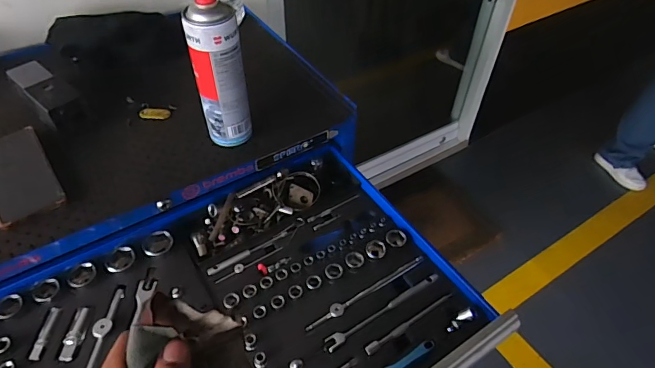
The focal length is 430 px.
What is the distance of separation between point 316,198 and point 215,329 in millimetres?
398

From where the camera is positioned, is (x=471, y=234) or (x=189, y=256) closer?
(x=189, y=256)

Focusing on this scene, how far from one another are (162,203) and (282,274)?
0.193 metres

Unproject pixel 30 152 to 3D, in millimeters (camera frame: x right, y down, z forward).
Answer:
(-413, -44, 601)

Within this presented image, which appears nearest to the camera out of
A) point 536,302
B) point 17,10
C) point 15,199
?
point 15,199

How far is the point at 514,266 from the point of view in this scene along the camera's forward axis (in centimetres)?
161.4

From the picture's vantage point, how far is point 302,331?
0.538m

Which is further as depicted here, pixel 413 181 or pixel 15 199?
pixel 413 181

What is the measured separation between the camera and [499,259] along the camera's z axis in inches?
63.71

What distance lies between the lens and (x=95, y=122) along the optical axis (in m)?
0.665

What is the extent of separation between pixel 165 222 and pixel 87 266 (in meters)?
0.113

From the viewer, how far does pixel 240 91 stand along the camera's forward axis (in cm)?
59.2

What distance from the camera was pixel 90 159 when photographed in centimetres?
62.1

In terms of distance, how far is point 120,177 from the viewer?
1.944ft

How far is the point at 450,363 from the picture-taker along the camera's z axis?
1.653 ft

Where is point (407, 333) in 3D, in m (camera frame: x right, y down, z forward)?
(0.103, 0.192, 0.549)

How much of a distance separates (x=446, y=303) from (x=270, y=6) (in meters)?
0.779

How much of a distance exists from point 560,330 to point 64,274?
5.410 feet

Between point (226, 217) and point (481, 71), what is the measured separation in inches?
57.66

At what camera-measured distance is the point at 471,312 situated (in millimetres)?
551

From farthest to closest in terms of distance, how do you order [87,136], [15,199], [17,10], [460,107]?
1. [460,107]
2. [17,10]
3. [87,136]
4. [15,199]

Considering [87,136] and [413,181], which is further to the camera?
[413,181]

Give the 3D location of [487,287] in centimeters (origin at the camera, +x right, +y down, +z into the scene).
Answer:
(61.5, 39.7, 164.2)
